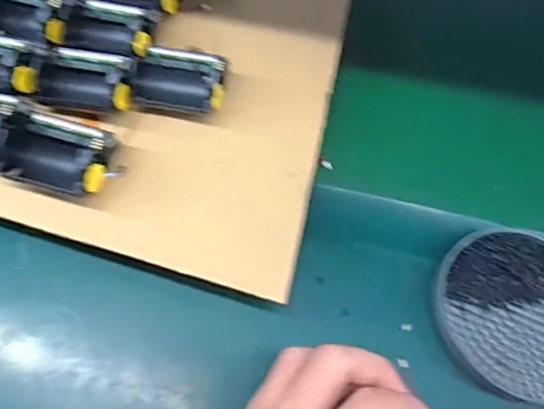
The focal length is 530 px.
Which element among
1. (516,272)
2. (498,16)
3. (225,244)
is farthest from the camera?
(498,16)

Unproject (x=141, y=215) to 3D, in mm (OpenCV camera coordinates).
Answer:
(-96, 6, 382)

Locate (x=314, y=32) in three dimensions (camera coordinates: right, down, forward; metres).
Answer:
(0.037, -0.155, 0.462)

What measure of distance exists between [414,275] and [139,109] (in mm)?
248

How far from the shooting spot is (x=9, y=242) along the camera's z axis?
40.4cm

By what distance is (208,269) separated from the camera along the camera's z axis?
1.244 feet

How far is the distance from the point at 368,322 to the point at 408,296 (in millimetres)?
38

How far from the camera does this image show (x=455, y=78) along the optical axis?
740mm

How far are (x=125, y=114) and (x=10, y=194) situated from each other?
0.104m

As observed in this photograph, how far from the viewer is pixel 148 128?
40.0 cm

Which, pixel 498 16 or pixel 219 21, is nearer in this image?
pixel 219 21

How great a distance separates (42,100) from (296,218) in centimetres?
21.0

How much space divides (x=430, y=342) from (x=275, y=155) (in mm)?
175

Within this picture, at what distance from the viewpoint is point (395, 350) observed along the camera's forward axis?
0.420 m

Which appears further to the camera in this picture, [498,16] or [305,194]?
[498,16]

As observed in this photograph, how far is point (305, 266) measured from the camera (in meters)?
0.428

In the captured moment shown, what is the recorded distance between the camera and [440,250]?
441mm

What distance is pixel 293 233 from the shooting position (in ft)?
1.255

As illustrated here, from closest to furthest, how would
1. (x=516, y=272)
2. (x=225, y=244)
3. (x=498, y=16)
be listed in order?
(x=225, y=244) < (x=516, y=272) < (x=498, y=16)

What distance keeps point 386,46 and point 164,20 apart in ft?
1.170

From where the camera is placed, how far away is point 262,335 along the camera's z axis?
1.372ft

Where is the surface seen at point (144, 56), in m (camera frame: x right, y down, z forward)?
(-0.104, -0.120, 0.405)
